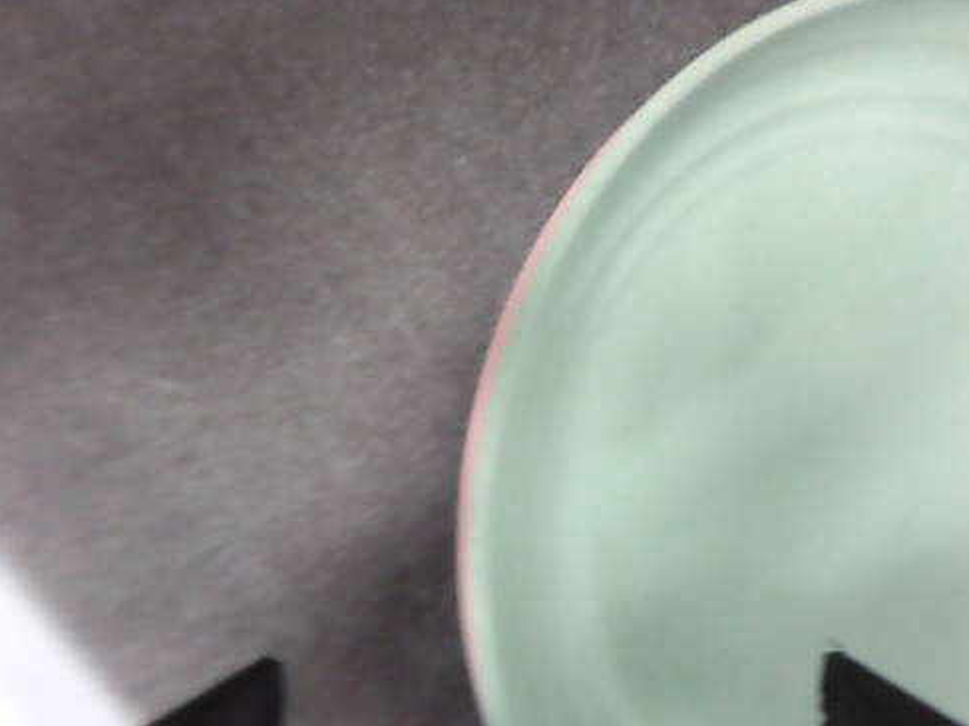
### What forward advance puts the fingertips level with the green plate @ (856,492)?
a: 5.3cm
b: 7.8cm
b

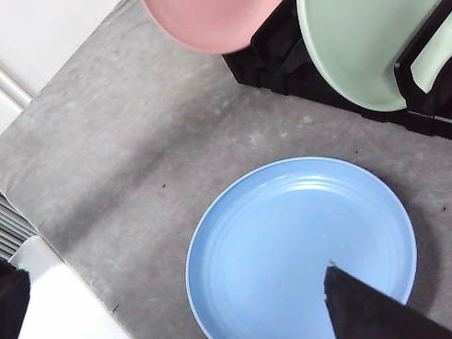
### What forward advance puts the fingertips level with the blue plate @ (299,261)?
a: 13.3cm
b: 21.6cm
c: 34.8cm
b

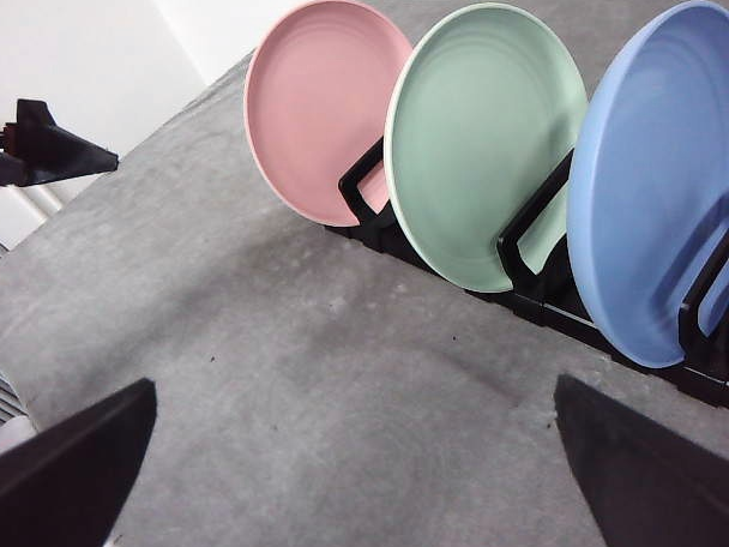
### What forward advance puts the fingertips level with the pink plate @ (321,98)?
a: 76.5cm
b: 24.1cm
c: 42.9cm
c

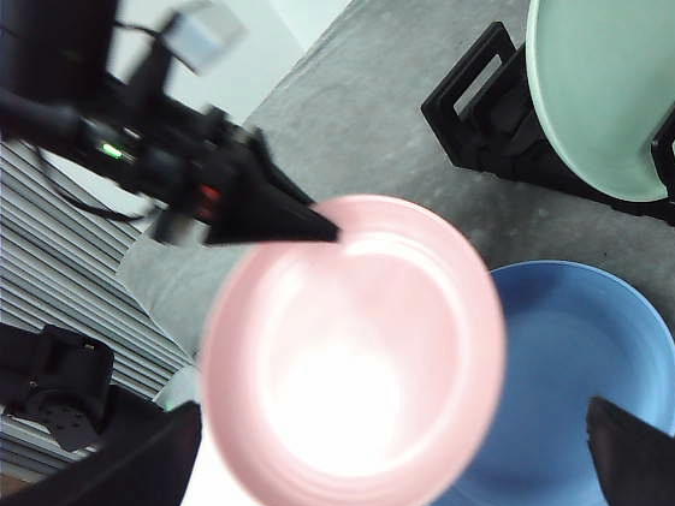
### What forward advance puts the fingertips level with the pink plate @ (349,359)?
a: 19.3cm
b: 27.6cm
a

